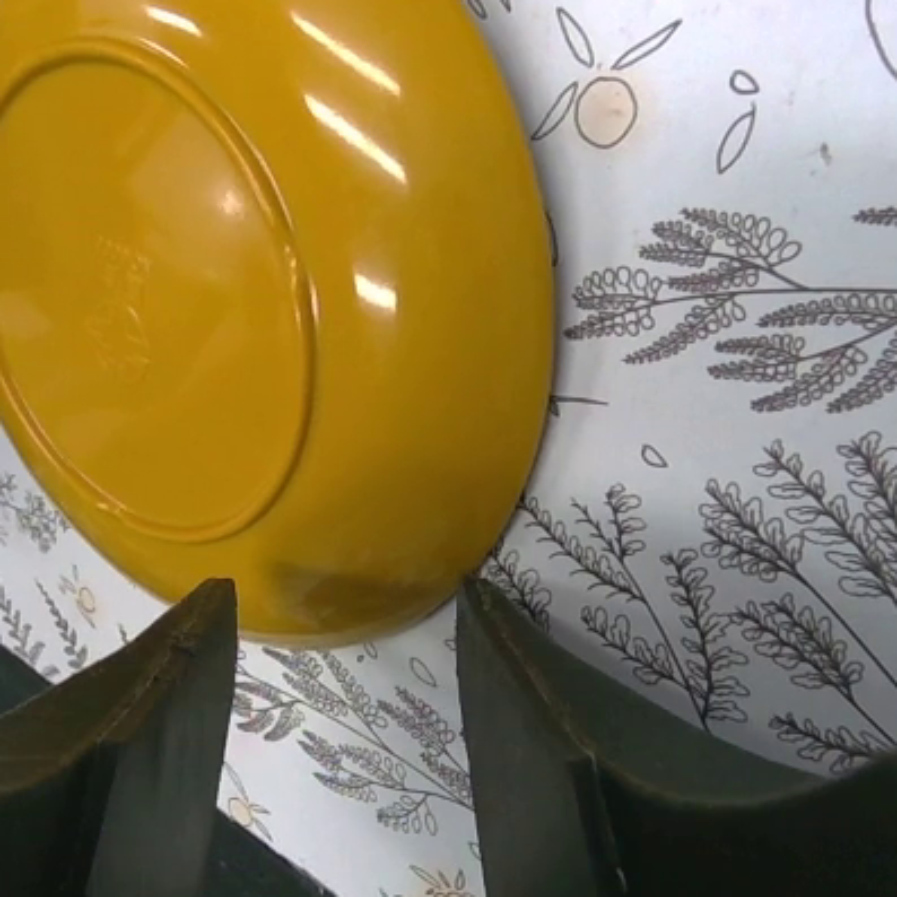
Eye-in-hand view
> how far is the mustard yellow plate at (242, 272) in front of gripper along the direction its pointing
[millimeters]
It's 30 mm.
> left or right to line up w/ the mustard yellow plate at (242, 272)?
I'd say left.
